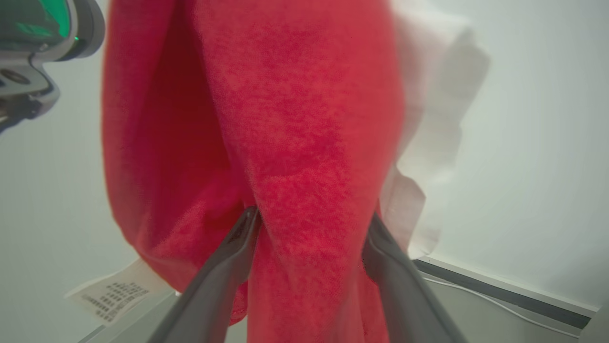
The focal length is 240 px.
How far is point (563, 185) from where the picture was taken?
1.403ft

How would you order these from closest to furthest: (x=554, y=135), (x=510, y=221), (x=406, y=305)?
(x=406, y=305) < (x=554, y=135) < (x=510, y=221)

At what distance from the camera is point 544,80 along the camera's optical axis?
0.40m

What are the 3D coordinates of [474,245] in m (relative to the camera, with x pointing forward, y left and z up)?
(0.575, -0.429, -0.185)

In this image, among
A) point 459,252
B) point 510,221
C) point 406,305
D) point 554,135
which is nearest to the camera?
point 406,305

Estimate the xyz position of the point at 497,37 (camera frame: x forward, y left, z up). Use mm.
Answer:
(418, -340, 236)

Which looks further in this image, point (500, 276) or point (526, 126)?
point (500, 276)

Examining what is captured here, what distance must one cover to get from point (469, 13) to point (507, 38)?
0.264 ft

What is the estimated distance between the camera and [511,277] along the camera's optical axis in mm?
546

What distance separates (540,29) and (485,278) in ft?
1.83

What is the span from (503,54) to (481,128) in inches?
5.33

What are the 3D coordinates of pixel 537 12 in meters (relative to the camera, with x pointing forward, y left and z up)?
(0.374, -0.376, 0.257)

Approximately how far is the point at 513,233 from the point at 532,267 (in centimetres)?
10.0

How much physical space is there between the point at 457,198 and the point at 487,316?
25.6 cm

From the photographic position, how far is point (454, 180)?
1.809ft

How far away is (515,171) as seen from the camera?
1.546 ft

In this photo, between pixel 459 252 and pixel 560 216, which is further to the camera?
pixel 459 252

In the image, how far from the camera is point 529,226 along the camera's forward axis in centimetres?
48.7

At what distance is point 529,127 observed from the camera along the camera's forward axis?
0.43 metres

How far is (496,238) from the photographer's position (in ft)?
1.76

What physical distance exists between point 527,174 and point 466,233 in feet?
0.64

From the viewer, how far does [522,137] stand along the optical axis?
44.4 cm

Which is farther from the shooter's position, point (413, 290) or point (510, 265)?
point (510, 265)
